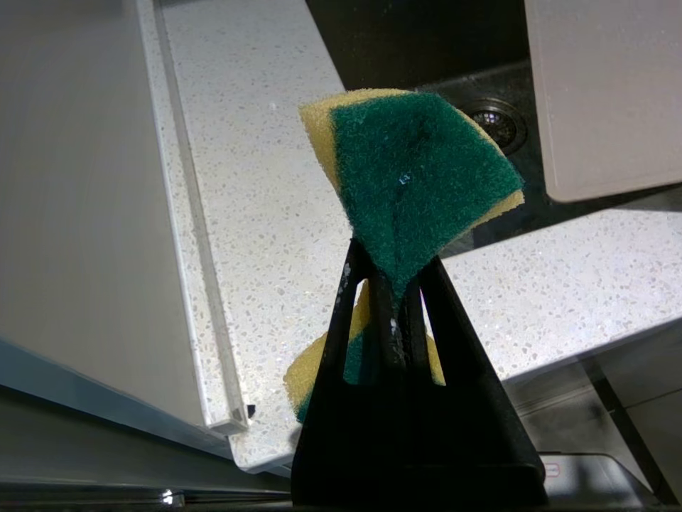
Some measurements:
How far off is the board located at (661, 93) from whoever took this picture?
318 millimeters.
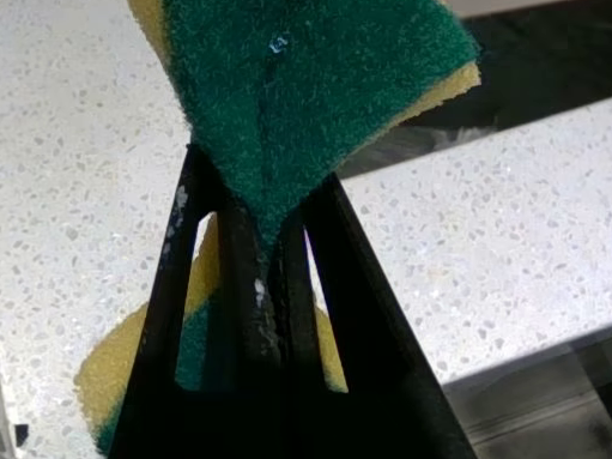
How far off is point (428, 243) from whoever took this picture?
349 millimeters.
